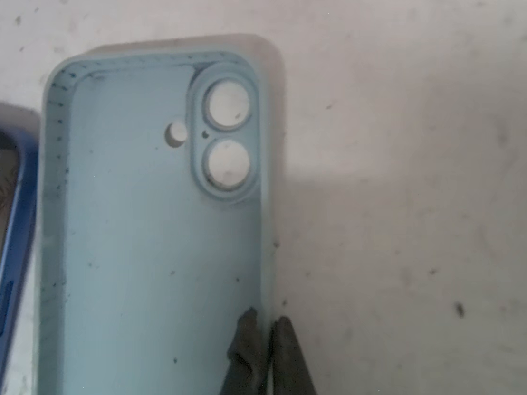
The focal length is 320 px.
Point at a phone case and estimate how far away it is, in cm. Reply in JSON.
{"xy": [156, 257], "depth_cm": 10.4}
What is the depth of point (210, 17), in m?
0.107
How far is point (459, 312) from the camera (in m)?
0.091
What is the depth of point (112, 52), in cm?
10.7
